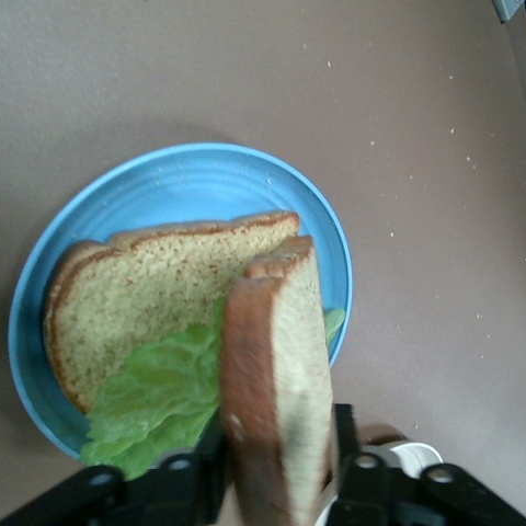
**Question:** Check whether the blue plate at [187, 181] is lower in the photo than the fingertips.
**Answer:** no

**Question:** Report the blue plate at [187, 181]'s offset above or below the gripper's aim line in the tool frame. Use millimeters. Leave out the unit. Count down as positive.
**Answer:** -103

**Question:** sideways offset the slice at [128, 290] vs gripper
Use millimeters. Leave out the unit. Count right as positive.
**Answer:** -83

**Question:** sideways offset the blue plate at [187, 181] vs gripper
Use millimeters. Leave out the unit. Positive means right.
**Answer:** -58

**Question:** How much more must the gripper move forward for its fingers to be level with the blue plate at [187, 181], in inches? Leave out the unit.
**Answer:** 3.1

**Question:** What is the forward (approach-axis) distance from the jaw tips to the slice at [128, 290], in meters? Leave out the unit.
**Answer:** 0.055

